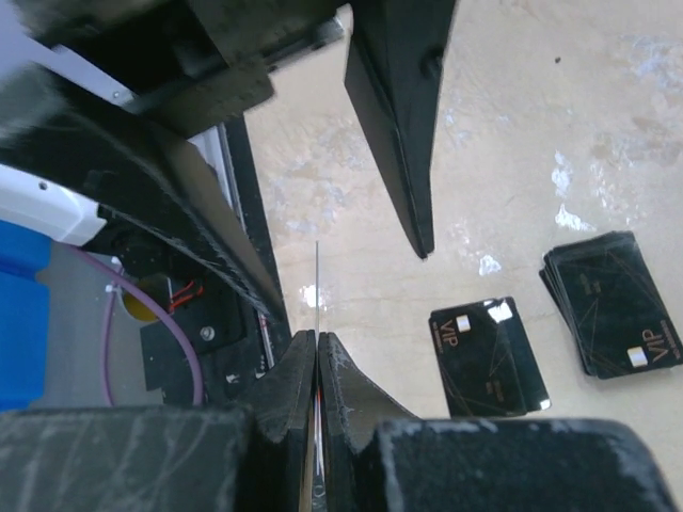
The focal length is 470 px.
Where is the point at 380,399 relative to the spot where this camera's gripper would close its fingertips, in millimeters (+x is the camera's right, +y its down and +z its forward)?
(15, -2, -62)

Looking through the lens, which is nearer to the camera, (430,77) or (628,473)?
(628,473)

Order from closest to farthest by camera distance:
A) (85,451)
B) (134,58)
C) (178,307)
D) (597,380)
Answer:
(85,451) → (134,58) → (597,380) → (178,307)

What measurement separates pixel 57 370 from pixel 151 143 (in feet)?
1.564

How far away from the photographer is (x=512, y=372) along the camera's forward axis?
34.5 cm

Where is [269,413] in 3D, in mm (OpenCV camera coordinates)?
(-12, 27, 78)

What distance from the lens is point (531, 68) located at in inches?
16.42

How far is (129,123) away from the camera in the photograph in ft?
0.361

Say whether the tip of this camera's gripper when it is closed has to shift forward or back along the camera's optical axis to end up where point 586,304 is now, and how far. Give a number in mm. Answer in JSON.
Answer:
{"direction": "forward", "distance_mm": 178}

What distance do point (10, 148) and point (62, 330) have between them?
49.0 centimetres

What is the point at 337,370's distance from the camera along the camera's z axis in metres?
0.102

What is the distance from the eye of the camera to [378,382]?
1.239ft

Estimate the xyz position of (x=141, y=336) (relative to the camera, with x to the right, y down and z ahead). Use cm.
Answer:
(-20.4, 8.2, 46.2)

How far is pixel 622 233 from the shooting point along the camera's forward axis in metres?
0.334

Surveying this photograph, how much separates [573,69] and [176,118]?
376 mm

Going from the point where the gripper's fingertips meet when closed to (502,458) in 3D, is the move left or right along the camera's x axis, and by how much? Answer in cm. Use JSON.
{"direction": "right", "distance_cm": 1.8}

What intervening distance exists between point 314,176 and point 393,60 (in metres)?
0.345

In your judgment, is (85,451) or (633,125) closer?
(85,451)

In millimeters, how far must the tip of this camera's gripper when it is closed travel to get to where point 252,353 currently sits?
289

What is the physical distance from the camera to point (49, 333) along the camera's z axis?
1.664 feet

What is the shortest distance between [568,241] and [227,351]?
0.305 metres

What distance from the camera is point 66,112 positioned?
3.58 inches

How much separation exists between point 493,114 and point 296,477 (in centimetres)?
42.2

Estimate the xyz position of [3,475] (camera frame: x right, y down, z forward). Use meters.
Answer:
(-0.022, 0.014, 0.029)

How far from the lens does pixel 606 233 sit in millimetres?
339

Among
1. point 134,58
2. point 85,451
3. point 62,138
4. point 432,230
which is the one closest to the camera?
point 85,451

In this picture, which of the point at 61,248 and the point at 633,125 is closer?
the point at 633,125
